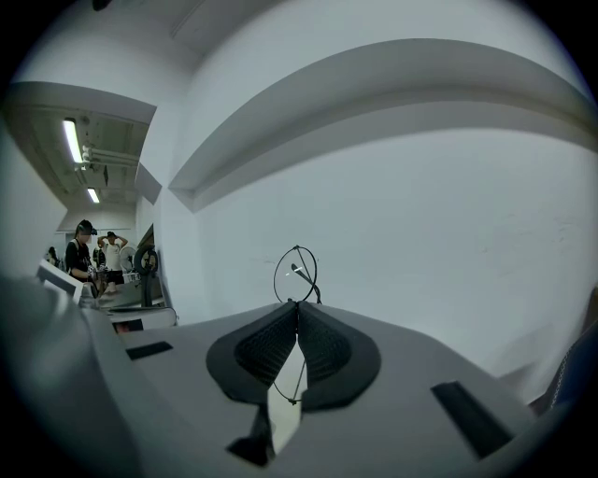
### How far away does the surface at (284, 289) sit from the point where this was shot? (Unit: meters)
0.423 meters

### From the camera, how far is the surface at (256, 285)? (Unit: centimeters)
48.1 centimeters

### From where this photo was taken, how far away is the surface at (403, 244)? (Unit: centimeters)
27.0 centimeters

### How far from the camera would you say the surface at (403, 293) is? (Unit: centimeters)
27.2 centimeters

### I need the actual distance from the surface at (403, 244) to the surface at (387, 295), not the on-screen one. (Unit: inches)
5.0 inches

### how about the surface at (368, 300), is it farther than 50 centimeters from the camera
no

